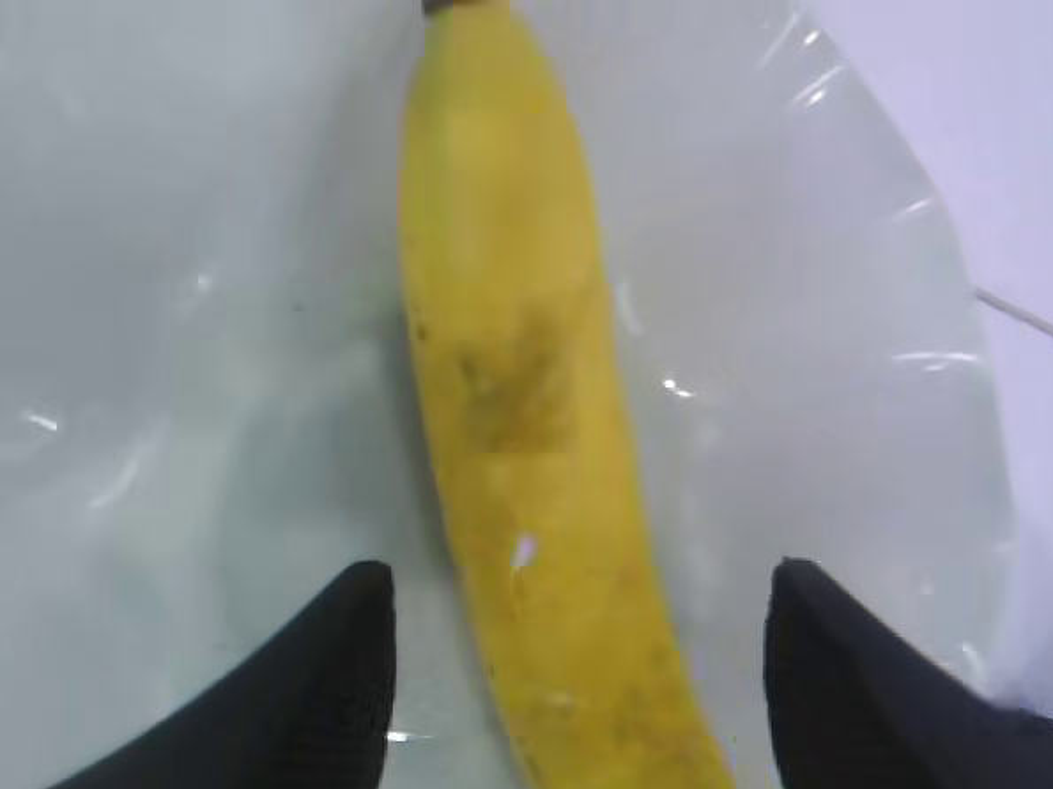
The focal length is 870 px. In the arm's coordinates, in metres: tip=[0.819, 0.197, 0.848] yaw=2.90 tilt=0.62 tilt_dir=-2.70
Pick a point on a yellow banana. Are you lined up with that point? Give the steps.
Yellow banana: at (620, 756)
Spot straight below the gripper: (414, 546)
Offset right in the image ≈ 0.030 m
Offset up in the image ≈ -0.037 m
Image right, in the arm's axes = (cos(yaw), sin(yaw)) = (cos(2.90), sin(2.90)) = (-0.971, 0.239)
Image up, in the arm's axes = (-sin(yaw), cos(yaw)) = (-0.239, -0.971)
Move = offset right * image right + offset up * image up = 0.030 * (-0.971, 0.239) + (-0.037) * (-0.239, -0.971) = (-0.020, 0.043) m
Target = tip + move = (0.819, 0.197) + (-0.020, 0.043) = (0.799, 0.240) m
Length of the move = sqrt((-0.020)^2 + 0.043^2) = 0.047 m
Lined up (within 0.02 m)? 0.047 >= 0.02, so no
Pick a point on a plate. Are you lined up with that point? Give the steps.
Plate: at (209, 425)
Spot straight below the gripper: (414, 546)
Offset right in the image ≈ -0.040 m
Offset up in the image ≈ 0.026 m
Image right, in the arm's axes = (cos(yaw), sin(yaw)) = (cos(2.90), sin(2.90)) = (-0.971, 0.239)
Image up, in the arm's axes = (-sin(yaw), cos(yaw)) = (-0.239, -0.971)
Move = offset right * image right + offset up * image up = -0.040 * (-0.971, 0.239) + 0.026 * (-0.239, -0.971) = (0.033, -0.035) m
Target = tip + move = (0.819, 0.197) + (0.033, -0.035) = (0.852, 0.162) m
Length of the move = sqrt(0.033^2 + (-0.035)^2) = 0.048 m
Lined up (within 0.02 m)? 0.048 >= 0.02, so no
